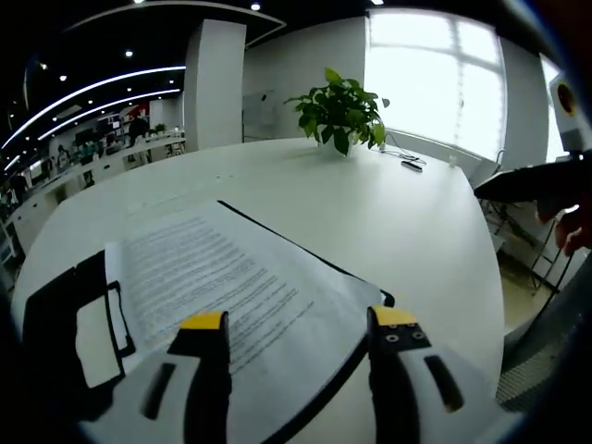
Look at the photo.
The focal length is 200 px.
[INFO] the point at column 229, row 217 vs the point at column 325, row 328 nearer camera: point at column 325, row 328
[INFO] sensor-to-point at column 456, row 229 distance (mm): 286
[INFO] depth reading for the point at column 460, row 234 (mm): 272
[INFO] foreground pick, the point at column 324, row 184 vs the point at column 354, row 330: point at column 354, row 330
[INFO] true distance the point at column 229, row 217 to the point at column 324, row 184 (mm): 242
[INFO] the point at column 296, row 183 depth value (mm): 427
